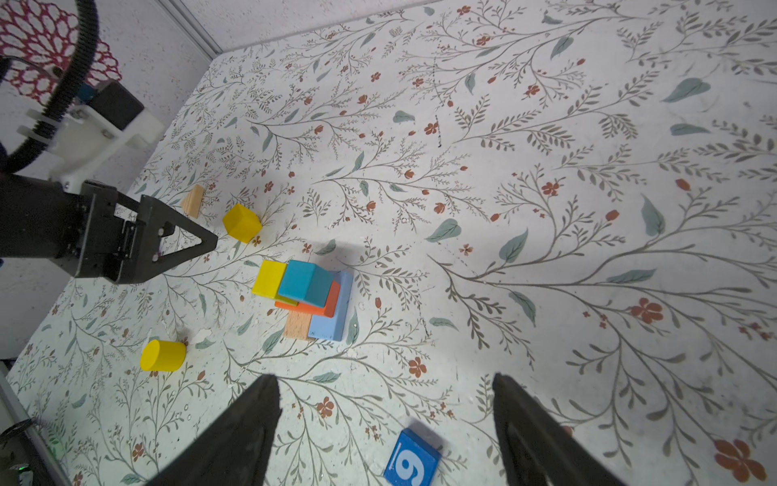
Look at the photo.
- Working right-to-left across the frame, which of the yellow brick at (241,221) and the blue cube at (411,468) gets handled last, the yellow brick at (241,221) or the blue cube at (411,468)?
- the yellow brick
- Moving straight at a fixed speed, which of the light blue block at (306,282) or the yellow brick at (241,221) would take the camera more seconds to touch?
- the yellow brick
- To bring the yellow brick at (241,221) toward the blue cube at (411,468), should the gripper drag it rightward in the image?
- yes
